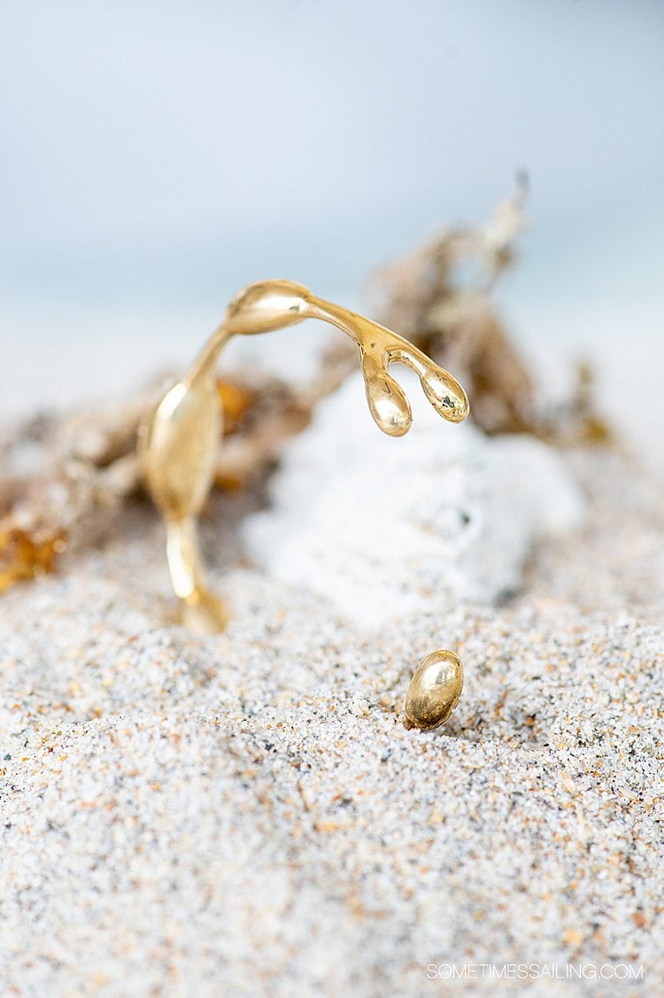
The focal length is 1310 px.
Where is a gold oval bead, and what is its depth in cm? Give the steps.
Pixel: (434, 690)
Endpoints: (417, 727), (451, 652)
Size in pixels = √((451 − 417)² + (727 − 652)²) = 82 px
Physical size ≈ 1.1 cm
Distance = focal length × physical size ÷ size in pixels = 1310 × 1.1 ÷ 82 = 17.6 cm
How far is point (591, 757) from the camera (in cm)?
17.7
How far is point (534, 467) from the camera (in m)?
0.259
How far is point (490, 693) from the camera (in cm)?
18.6
